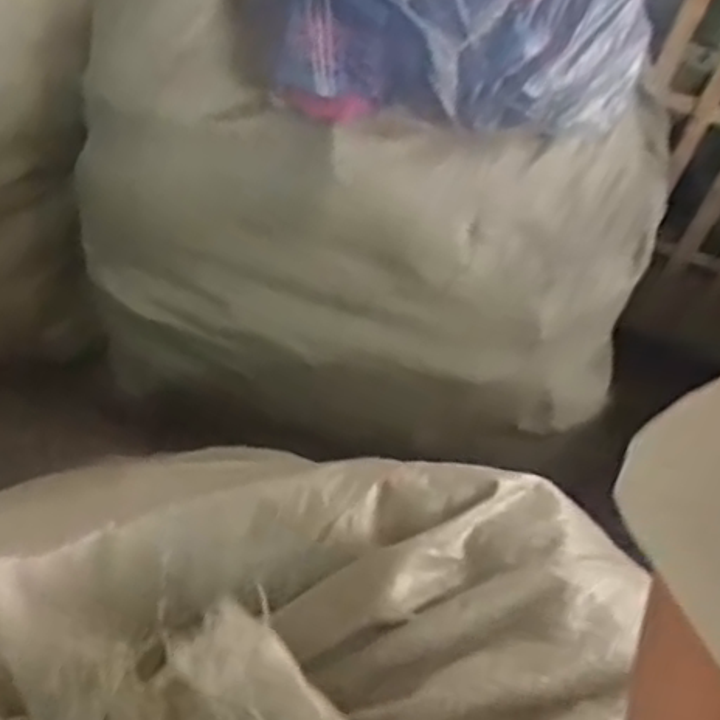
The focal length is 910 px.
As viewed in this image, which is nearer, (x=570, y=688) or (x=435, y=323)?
(x=570, y=688)

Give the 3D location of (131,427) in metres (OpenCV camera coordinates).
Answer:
(-0.328, 0.097, 1.267)

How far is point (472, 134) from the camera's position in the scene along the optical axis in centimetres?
99.8

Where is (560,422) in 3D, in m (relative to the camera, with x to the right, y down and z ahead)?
(0.240, 0.080, 1.173)

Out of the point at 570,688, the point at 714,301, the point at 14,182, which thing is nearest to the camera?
the point at 570,688

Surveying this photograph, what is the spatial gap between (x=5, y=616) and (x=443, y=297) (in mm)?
605

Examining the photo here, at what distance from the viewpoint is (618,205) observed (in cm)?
113.4

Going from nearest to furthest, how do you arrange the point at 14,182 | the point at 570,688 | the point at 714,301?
1. the point at 570,688
2. the point at 14,182
3. the point at 714,301

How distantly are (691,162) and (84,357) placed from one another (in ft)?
2.88

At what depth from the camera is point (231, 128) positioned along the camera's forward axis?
99.0 cm

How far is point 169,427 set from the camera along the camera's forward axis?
1247 mm

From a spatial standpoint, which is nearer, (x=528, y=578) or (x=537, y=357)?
(x=528, y=578)

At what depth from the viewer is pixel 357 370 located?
113.9 centimetres

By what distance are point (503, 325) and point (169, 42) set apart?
1.627ft

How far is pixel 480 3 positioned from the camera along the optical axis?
3.045ft

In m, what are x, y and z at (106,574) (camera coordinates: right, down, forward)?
(-0.205, 0.175, 0.707)

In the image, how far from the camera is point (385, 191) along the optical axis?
101.7 cm

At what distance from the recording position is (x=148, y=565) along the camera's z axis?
2.331 ft

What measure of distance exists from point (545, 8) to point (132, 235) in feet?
1.65

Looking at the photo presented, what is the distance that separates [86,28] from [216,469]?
53.4 centimetres

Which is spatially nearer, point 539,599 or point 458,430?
point 539,599

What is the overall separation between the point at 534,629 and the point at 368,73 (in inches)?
22.81

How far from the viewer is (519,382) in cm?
112.6
